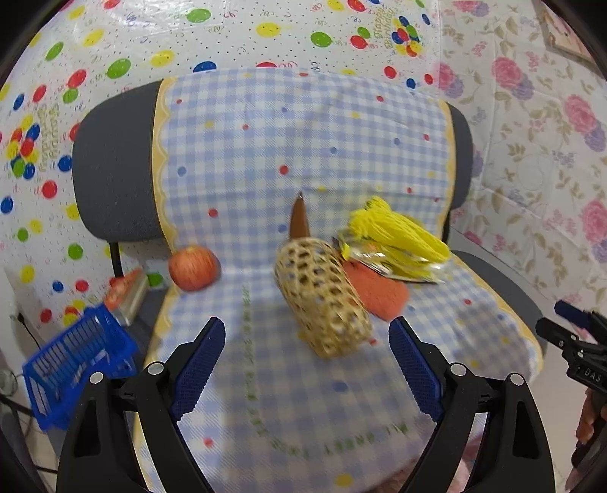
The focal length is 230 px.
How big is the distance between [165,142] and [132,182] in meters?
0.084

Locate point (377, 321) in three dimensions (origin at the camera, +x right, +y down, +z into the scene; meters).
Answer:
(0.093, 0.082, 0.285)

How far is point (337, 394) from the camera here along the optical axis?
7.71 inches

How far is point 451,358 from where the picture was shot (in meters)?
0.235

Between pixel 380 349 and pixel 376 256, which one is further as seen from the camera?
pixel 376 256

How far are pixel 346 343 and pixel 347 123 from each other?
1.098 feet

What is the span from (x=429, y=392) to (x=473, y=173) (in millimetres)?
757

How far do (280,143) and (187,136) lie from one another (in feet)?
0.472

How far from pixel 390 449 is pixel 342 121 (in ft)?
1.449

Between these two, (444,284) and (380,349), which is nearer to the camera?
(380,349)

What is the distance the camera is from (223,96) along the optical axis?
0.278 meters

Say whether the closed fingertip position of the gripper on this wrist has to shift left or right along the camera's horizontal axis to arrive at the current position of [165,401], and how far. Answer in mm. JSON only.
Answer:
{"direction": "left", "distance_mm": 45}

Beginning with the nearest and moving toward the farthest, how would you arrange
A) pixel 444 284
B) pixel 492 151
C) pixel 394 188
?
pixel 444 284 < pixel 394 188 < pixel 492 151

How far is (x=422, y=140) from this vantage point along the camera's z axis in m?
0.383

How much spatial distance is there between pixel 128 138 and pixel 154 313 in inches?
11.13

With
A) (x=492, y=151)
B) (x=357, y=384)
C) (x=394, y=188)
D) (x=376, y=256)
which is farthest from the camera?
(x=492, y=151)

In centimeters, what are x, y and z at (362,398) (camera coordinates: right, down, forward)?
(5.6, 13.7, 19.5)

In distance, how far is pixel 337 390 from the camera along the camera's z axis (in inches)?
7.89

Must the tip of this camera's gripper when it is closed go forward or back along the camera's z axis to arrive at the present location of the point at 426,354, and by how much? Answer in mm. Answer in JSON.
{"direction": "back", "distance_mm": 53}

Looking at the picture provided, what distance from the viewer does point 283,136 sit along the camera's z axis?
0.317 meters

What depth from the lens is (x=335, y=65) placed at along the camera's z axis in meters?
0.393

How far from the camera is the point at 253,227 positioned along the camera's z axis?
36.8 cm

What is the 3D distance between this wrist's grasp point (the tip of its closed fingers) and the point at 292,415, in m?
0.124

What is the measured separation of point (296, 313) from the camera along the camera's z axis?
24.9 centimetres

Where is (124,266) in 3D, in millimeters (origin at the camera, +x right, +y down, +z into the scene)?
(-415, 18, 420)

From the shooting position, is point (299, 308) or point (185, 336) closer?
point (299, 308)

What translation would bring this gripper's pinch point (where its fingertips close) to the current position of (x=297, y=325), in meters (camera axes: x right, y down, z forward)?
(-0.010, 0.048, 0.149)
